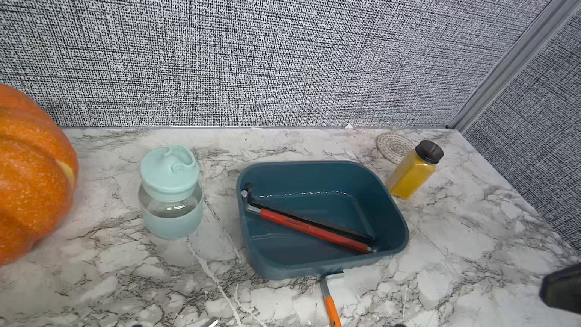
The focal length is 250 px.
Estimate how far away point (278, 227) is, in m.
0.392
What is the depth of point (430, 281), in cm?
39.2
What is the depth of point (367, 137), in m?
0.594
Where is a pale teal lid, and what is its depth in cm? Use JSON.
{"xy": [169, 164], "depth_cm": 28.7}
